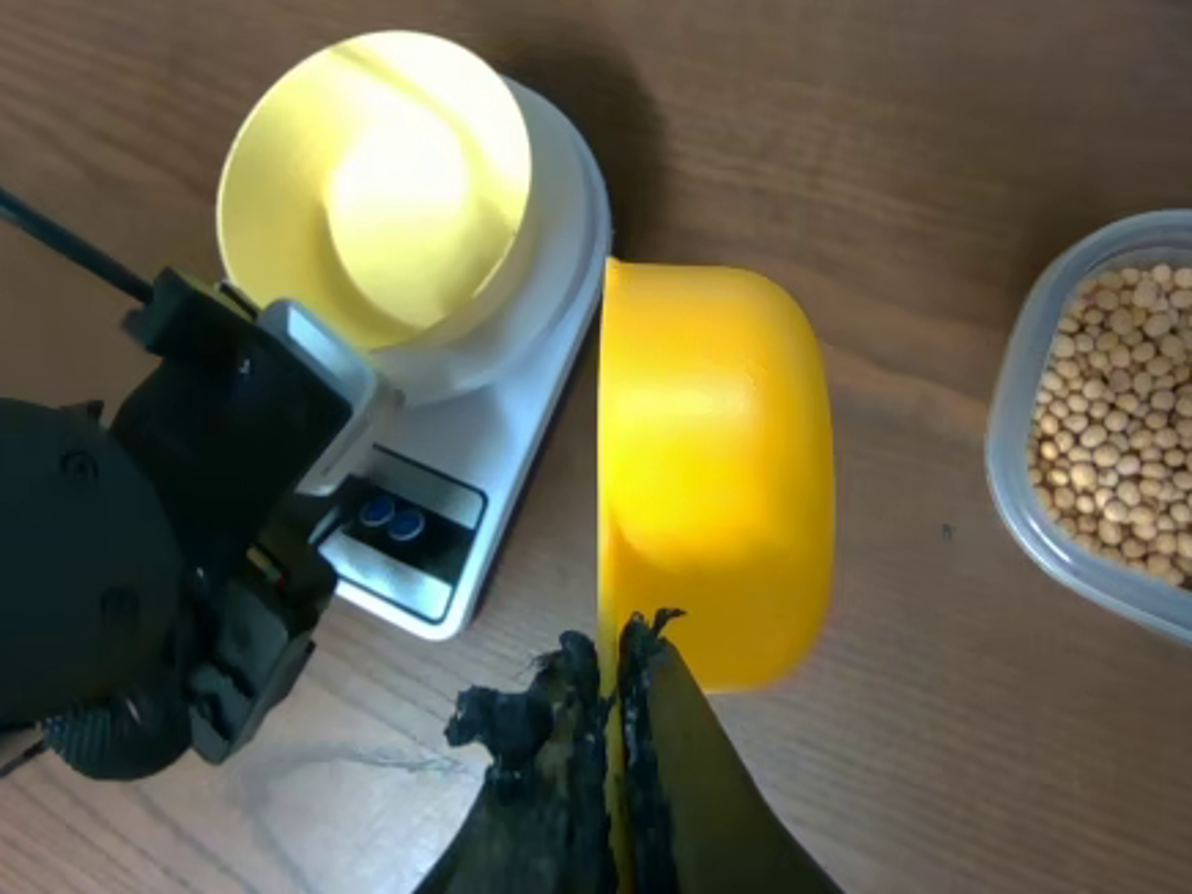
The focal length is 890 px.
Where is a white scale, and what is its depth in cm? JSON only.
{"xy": [456, 451], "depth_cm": 34.9}
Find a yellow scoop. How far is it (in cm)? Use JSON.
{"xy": [716, 451], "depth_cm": 10.8}
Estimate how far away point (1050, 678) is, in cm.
30.5
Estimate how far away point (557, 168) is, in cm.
33.4
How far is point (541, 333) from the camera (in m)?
0.341
